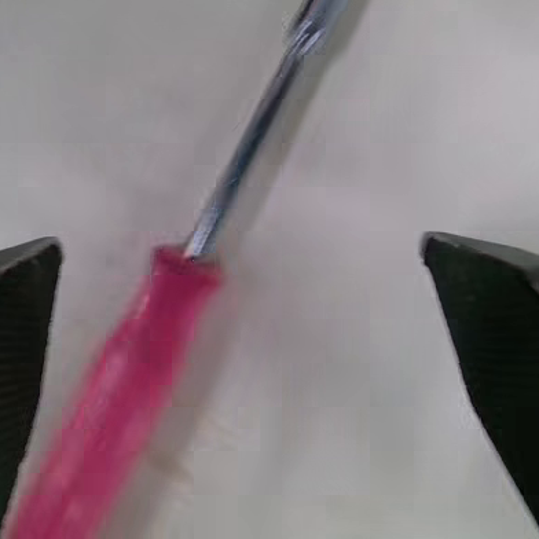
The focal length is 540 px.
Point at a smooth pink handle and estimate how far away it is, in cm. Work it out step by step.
Position in the image: (125, 393)
Endpoints: (83, 386), (156, 424)
Apparent size = √((156 - 83)² + (424 - 386)²) = 82 px
Physical size ≈ 2.1 cm
Distance from the camera = focal length × physical size / apparent size = 540 × 2.1 / 82 = 13.8 cm
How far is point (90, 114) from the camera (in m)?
0.14
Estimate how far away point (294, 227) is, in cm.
12.6
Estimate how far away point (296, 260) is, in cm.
12.6
